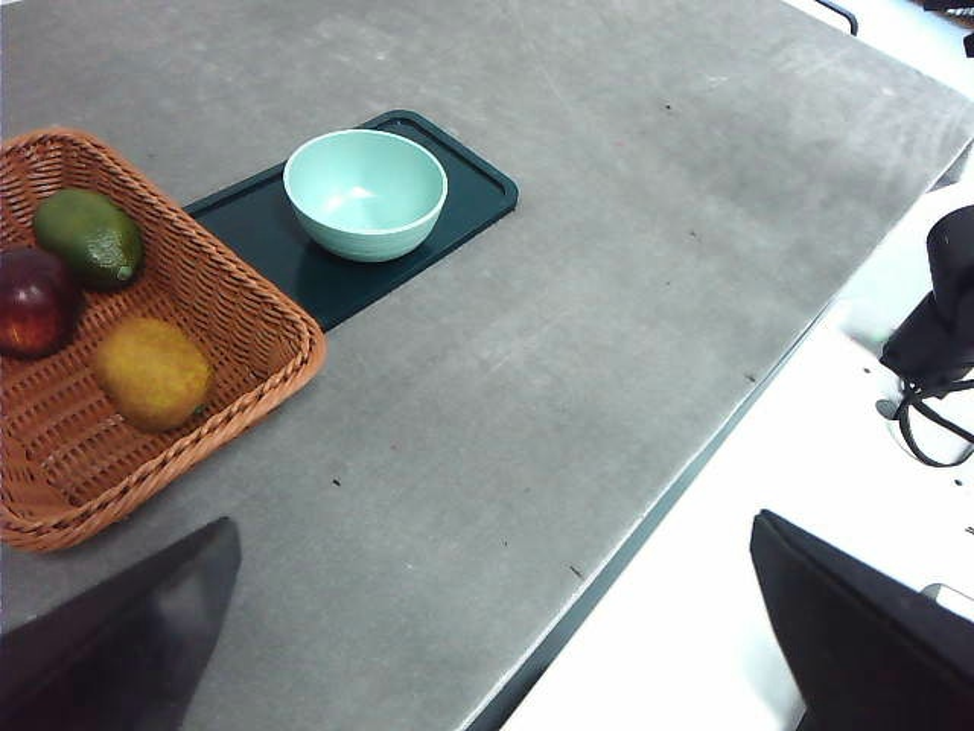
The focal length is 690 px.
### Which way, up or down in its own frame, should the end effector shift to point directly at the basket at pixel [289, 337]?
down

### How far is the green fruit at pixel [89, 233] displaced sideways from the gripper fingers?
left by 26.4 centimeters

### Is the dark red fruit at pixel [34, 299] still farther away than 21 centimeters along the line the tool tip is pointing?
yes

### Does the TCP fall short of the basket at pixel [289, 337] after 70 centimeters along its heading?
no

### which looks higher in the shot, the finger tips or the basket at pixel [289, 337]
the basket at pixel [289, 337]

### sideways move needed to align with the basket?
left by 13.0 centimeters

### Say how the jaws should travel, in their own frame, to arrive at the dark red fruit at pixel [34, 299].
left by 27.6 centimeters, down by 3.6 centimeters and forward by 29.5 centimeters

